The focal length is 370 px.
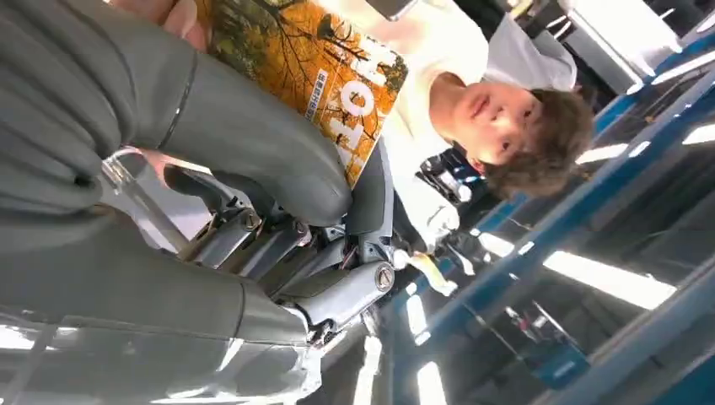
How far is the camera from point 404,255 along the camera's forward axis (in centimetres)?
178.2

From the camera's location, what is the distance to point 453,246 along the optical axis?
1984 mm

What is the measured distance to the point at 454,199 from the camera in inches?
82.09

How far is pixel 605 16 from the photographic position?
14.598 ft

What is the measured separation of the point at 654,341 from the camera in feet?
5.84

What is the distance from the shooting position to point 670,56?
4523mm

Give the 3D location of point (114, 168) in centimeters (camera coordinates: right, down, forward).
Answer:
(-121.8, -18.5, 180.3)

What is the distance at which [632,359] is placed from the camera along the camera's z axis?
1.79 meters

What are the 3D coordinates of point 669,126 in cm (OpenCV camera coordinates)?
(289.3, -73.6, 334.9)

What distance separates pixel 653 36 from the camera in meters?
4.45

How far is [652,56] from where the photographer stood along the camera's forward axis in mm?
4549
